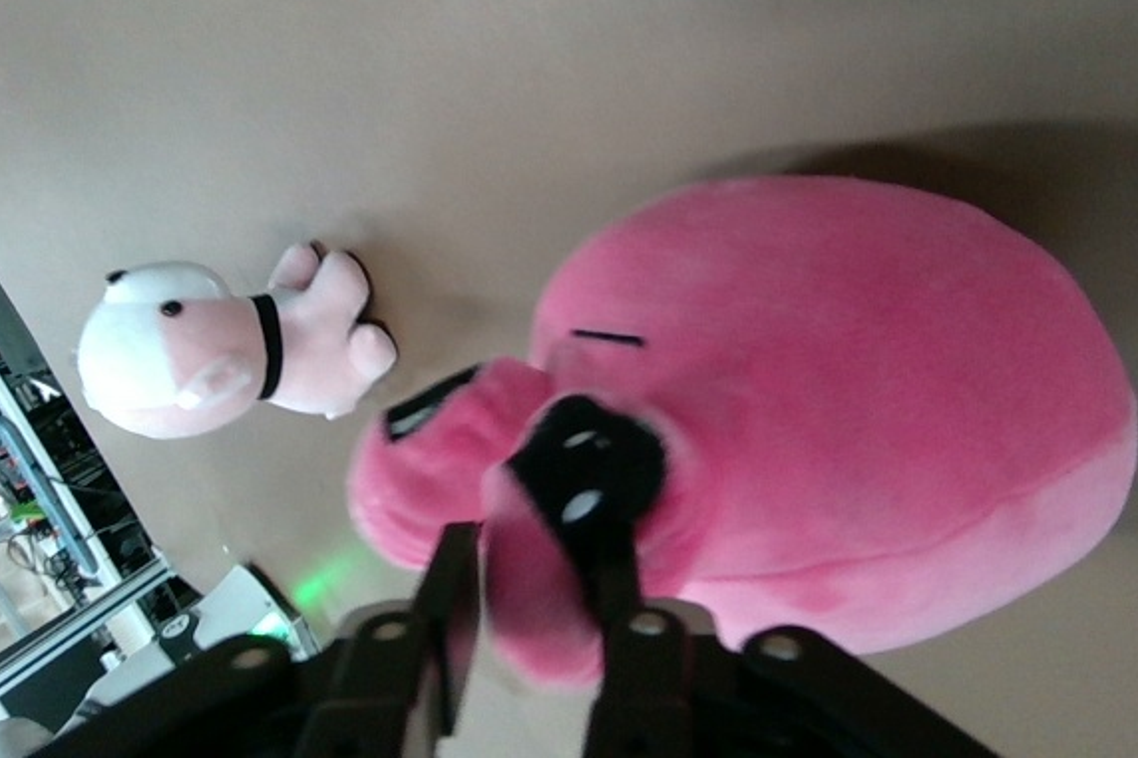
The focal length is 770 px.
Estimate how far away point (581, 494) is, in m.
0.15
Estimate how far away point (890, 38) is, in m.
0.25
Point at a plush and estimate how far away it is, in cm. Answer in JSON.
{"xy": [848, 404], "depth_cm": 18.5}
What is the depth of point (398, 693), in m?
0.10
